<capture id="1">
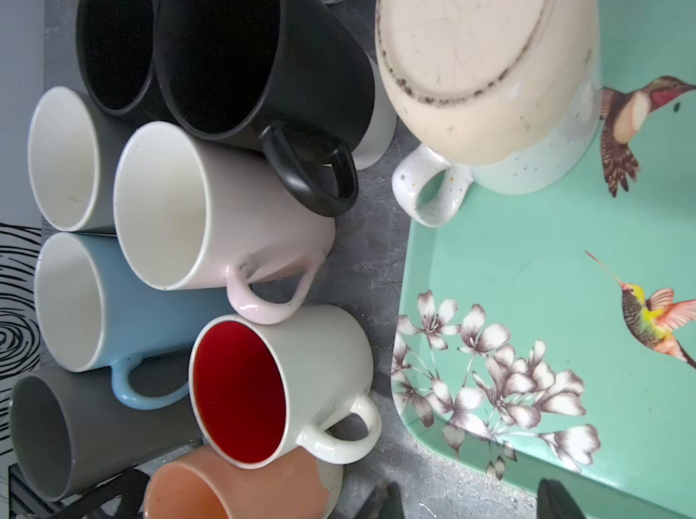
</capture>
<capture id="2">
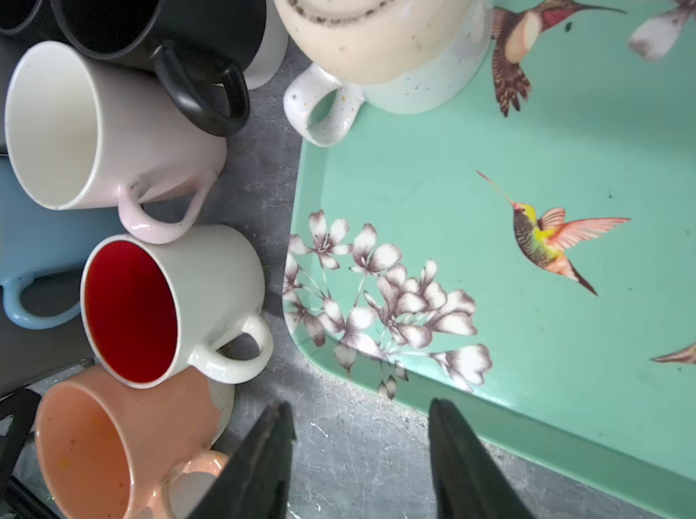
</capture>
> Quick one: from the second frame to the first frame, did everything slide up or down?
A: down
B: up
A: down
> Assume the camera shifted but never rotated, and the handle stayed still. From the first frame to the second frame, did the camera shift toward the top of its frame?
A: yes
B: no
B: no
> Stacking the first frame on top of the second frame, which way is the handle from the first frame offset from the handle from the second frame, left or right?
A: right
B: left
A: right
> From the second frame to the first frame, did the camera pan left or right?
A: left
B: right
A: left
